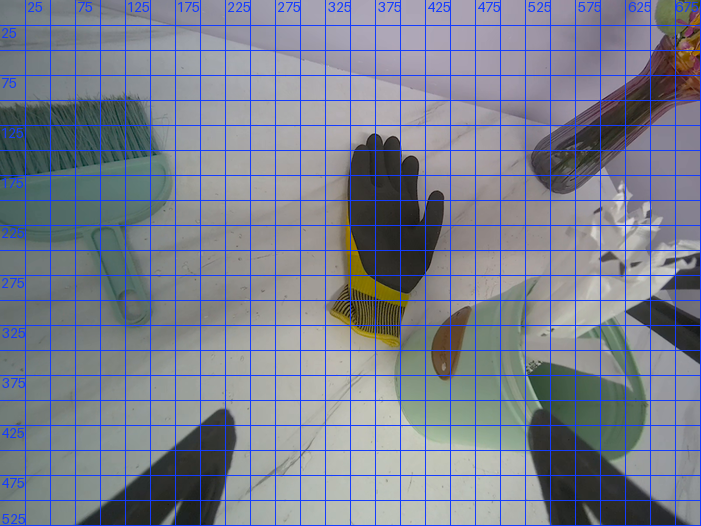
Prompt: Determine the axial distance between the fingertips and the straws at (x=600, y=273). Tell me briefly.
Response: Around 40 millimetres forward.

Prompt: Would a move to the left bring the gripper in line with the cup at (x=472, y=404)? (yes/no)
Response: no

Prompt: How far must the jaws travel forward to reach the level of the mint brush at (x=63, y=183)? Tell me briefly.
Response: I'd say 167 millimetres.

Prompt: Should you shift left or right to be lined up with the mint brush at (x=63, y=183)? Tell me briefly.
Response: The answer is left.

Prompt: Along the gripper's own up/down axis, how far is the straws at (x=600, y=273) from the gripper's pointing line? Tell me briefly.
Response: Just 30 millimetres up.

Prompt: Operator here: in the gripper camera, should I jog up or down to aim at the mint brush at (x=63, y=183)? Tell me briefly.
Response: Move up in the image.

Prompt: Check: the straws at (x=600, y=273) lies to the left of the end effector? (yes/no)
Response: no

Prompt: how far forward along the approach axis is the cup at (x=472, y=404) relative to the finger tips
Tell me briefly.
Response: Estimated 71 millimetres.

